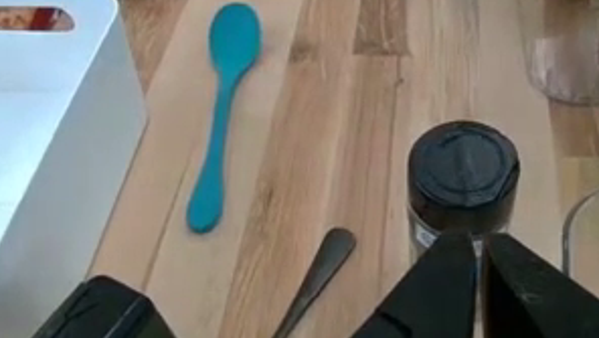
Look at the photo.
What is the distance between the camera and the spot at (225, 69)? [centimeters]
45.3 cm.
Distance of the spot at (158, 215) from the lens? [centimeters]
39.0 cm.
Estimate the camera's range to the spot at (482, 146). [centimeters]
25.4 cm.
Please report the distance between the lens and the spot at (415, 92). [centimeters]
42.3 cm.
If I'm looking through this camera, how far away is the spot at (71, 217)? [centimeters]
34.9 cm.
